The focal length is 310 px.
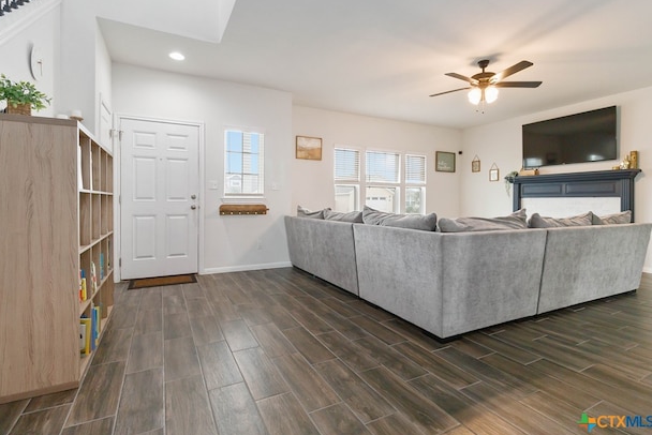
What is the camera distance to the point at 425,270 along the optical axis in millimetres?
2199

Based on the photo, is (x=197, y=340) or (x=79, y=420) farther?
(x=197, y=340)

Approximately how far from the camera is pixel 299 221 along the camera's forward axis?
161 inches

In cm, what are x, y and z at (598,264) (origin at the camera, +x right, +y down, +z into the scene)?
(258, 44, 298)

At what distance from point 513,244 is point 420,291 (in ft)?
2.53

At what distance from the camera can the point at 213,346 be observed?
6.97 ft

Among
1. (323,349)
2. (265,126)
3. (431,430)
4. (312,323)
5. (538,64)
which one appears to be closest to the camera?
(431,430)

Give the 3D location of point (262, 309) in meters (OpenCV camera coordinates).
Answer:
(-0.58, 0.83, 2.86)

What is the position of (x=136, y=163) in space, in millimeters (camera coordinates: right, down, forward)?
(-2324, -665, 3855)

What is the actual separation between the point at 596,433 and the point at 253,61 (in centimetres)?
415

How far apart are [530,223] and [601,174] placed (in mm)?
3324

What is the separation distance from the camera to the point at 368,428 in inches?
53.1

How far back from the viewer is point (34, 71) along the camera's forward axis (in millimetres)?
2289

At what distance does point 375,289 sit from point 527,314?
122 centimetres

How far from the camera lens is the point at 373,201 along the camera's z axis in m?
6.31

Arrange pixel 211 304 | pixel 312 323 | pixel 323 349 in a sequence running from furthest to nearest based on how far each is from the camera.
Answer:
pixel 211 304 → pixel 312 323 → pixel 323 349

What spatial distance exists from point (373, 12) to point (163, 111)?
281 centimetres

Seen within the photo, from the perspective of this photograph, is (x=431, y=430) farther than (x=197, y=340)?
No

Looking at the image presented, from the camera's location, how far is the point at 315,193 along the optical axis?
221 inches

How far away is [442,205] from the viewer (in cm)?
701

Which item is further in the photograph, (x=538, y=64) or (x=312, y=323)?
(x=538, y=64)

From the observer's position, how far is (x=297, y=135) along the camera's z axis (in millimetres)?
5414

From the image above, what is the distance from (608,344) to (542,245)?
2.51 feet
